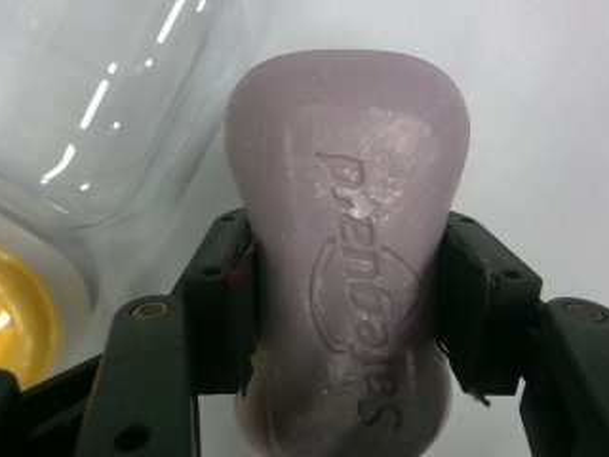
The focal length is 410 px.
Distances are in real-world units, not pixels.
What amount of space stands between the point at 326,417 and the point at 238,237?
4.0cm

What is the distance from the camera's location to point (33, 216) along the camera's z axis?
13.6 cm

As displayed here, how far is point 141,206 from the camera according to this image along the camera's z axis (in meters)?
0.14

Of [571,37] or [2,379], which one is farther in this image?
[571,37]

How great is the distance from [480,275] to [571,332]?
1.6cm

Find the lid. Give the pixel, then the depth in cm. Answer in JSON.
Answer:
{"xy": [44, 105], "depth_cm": 13.1}

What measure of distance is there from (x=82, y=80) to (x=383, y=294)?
0.12 m

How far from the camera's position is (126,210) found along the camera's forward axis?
0.449ft

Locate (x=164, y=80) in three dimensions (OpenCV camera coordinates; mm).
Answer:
(-45, -47, 132)

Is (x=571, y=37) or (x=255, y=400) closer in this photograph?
(x=255, y=400)

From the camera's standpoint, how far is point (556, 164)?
0.460 ft

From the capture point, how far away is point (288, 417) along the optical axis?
0.08 meters

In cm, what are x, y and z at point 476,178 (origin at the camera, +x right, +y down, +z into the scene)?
(5.8, -1.7, 14.0)

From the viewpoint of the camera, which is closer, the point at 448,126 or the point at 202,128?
the point at 448,126

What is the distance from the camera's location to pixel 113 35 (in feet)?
0.42

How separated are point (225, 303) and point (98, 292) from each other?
89 mm

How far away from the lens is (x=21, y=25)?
0.420 ft

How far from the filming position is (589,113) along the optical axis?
0.14 m
